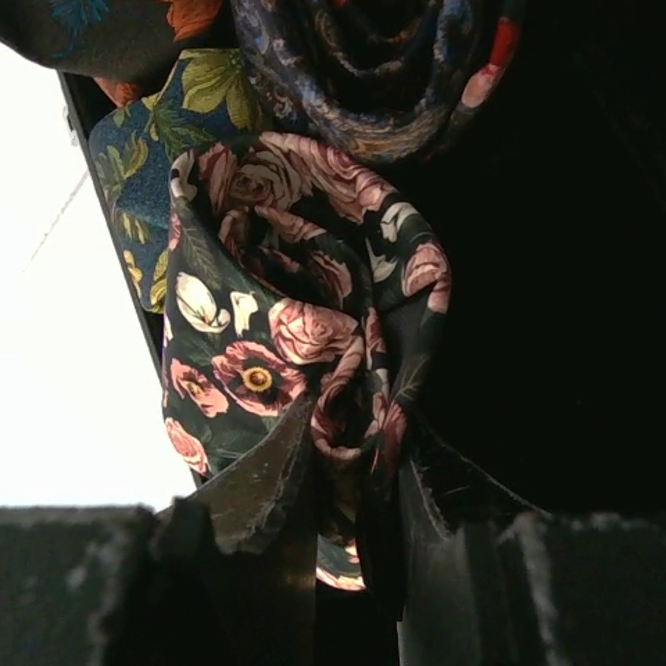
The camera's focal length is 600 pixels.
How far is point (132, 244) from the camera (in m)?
0.179
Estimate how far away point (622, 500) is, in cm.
12.4
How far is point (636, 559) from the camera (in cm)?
3.3
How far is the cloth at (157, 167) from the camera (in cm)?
18.1
